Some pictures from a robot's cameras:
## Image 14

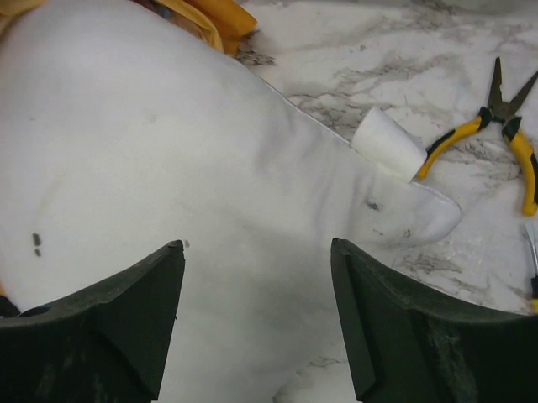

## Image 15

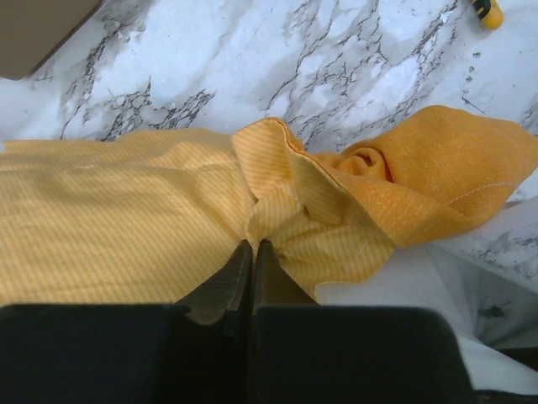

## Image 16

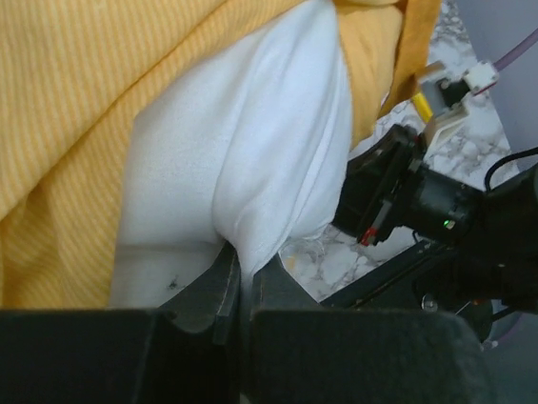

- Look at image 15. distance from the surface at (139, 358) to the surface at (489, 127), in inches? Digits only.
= 7.2
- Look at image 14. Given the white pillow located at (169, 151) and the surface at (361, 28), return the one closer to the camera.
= white pillow located at (169, 151)
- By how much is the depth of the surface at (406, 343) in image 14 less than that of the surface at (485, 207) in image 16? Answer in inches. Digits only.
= 8.7
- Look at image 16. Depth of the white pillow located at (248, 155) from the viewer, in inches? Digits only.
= 4.4
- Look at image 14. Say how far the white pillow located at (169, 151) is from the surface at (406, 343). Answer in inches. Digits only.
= 6.9
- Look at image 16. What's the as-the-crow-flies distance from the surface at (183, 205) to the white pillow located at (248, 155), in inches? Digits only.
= 1.0
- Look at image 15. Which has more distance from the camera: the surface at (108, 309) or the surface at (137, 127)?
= surface at (137, 127)
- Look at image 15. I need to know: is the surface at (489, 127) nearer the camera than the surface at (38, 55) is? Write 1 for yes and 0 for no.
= 1
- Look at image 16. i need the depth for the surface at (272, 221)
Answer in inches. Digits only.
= 4.3
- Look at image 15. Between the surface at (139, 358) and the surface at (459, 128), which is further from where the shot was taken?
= surface at (459, 128)
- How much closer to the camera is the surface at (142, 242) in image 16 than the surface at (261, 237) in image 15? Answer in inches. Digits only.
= 1.1
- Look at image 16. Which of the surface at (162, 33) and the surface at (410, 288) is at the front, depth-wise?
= surface at (162, 33)
